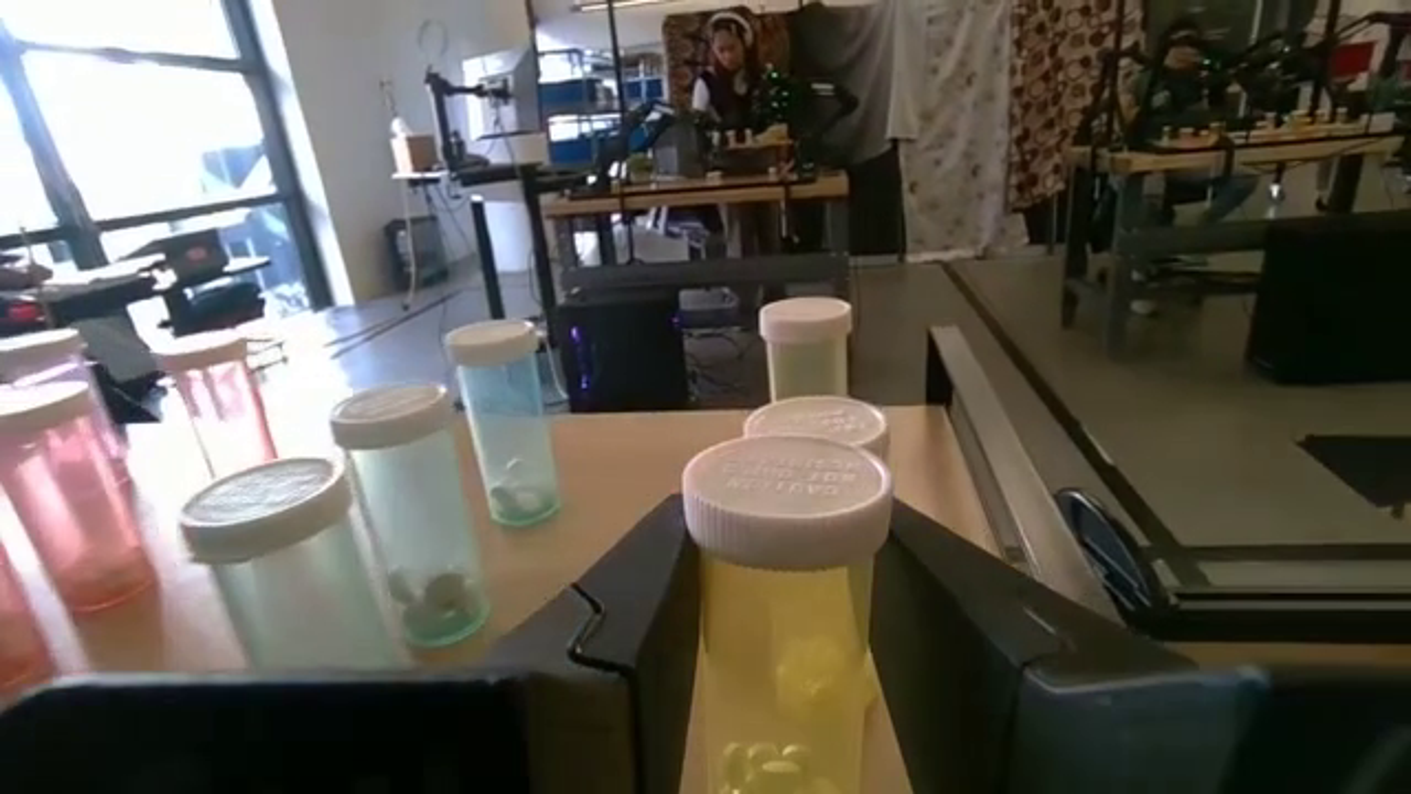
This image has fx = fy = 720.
Two claims: the bottle @ <393, 420> is to the left of the white cap @ <785, 495>, or the bottle @ <393, 420> is to the right of the white cap @ <785, 495>, from the camera's view. Which direction appears in the false claim: left or right?
[A] left
[B] right
Answer: B
In a mirrored copy of the camera image, which side of the bottle @ <393, 420> would the white cap @ <785, 495> appear on: right or left?
[A] left
[B] right
Answer: A
Of the statements the bottle @ <393, 420> is nearer or the white cap @ <785, 495> is nearer, regarding closeness to the lens, which one is an error?
[A] the white cap is nearer
[B] the bottle is nearer
Answer: B
